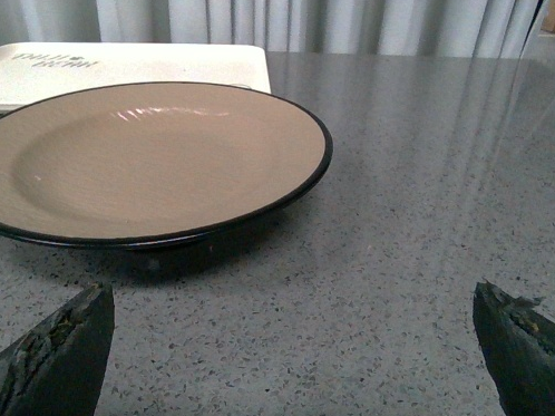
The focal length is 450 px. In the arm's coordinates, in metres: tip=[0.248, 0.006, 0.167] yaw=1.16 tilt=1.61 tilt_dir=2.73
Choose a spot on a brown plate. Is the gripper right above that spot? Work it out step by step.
Brown plate: at (137, 157)
Where the gripper would land: below the picture
Gap right in the picture ≈ -0.090 m
Gap up in the picture ≈ 0.216 m
Picture right, in the arm's axes = (cos(yaw), sin(yaw)) = (cos(1.16), sin(1.16)) = (0.399, 0.917)
Picture up, in the arm's axes = (-sin(yaw), cos(yaw)) = (-0.917, 0.399)
Move = gap right × picture right + gap up × picture up = -0.090 × (0.399, 0.917) + 0.216 × (-0.917, 0.399) = (-0.234, 0.004) m
New position = tip + move = (0.248, 0.006) + (-0.234, 0.004) = (0.014, 0.010) m
Length of the move = √((-0.234)² + 0.004²) = 0.234 m
Lined up (within 0.02 m)? 0.234 ≥ 0.02, so no
